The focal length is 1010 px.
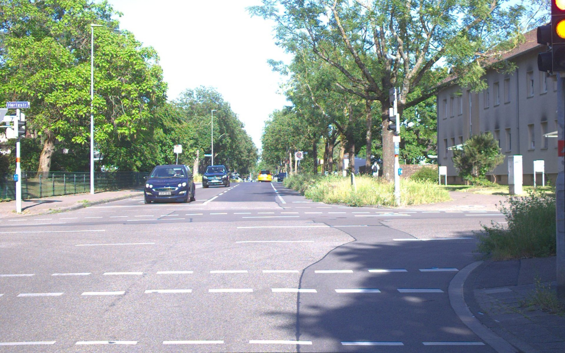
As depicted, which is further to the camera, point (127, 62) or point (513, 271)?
point (127, 62)

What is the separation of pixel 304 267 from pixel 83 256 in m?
3.94

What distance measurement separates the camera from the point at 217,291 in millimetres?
11403

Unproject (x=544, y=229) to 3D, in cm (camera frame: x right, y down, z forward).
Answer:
(369, 79, 1411)

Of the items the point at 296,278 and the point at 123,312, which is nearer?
the point at 123,312

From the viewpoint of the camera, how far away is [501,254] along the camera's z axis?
46.3ft

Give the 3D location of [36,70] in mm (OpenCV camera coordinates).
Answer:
(-13192, -5513, 54493)

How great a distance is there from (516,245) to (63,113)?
4458 centimetres

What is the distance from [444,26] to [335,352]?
93.5 feet

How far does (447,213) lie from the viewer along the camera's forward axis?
28.2 metres

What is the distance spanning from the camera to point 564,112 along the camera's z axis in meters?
49.2

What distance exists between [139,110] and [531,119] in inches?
829

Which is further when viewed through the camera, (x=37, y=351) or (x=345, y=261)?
(x=345, y=261)

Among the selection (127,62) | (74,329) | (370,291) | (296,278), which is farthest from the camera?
(127,62)

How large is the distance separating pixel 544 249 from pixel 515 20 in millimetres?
29010

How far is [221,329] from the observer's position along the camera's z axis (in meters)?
9.00

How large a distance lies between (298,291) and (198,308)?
61.2 inches

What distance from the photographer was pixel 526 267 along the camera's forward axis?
1317 cm

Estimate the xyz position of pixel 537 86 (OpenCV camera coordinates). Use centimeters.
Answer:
(1360, -454, 5336)

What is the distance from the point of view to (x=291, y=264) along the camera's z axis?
47.5 ft

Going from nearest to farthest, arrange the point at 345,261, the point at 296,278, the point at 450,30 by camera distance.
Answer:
the point at 296,278
the point at 345,261
the point at 450,30

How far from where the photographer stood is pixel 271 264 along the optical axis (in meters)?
14.6

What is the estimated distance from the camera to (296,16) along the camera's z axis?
3997 centimetres
